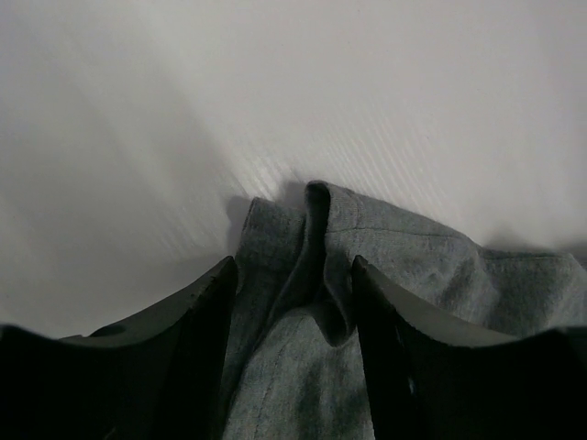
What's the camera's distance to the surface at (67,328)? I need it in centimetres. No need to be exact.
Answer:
The surface at (67,328) sits about 11 cm away.
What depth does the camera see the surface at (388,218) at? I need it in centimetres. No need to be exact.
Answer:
15 cm.
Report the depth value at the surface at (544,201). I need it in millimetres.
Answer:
The surface at (544,201) sits about 217 mm away.
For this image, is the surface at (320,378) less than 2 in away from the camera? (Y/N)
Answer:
N
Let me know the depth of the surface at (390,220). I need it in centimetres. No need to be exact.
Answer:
About 15 cm.
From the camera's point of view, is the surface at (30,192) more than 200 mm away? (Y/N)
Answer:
N
